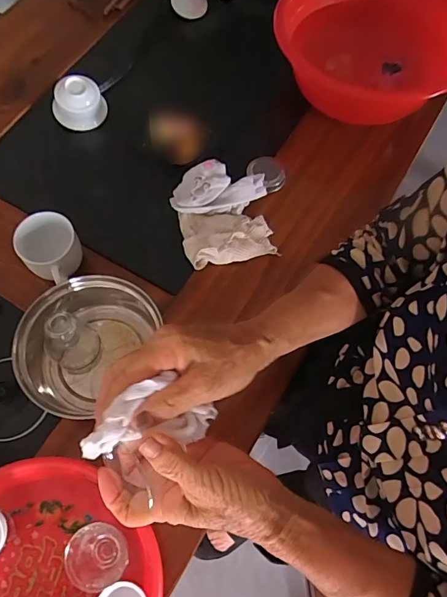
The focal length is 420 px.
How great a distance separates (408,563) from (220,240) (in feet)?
1.371

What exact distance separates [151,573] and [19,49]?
839mm

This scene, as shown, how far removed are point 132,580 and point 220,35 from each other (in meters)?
0.882

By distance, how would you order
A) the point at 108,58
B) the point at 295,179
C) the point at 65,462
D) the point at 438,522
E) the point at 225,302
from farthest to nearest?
the point at 108,58 → the point at 295,179 → the point at 225,302 → the point at 65,462 → the point at 438,522

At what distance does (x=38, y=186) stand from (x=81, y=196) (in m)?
0.066

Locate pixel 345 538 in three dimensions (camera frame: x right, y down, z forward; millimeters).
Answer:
(89, 175, 294)

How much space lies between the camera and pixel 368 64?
0.740 metres

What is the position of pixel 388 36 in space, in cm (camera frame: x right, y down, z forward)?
(26.7, -41.9, 74.3)

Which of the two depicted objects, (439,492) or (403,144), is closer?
(439,492)

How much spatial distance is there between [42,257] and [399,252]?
1.350 feet

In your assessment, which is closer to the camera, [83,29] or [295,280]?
[295,280]

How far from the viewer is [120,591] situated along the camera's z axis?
0.399 metres

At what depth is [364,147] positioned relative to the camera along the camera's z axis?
0.702 m

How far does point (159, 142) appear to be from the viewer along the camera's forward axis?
2.261 feet

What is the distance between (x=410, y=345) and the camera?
12.05 inches

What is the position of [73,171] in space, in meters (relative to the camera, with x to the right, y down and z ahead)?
(-0.230, -0.190, 0.660)

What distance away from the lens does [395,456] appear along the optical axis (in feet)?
1.048

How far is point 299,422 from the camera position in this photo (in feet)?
1.626

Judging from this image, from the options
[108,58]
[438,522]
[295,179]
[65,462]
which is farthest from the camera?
[108,58]

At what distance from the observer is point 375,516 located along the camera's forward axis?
14.80 inches

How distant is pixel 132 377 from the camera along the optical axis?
27.6 centimetres

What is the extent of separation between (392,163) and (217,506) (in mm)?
607

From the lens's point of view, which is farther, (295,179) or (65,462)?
(295,179)
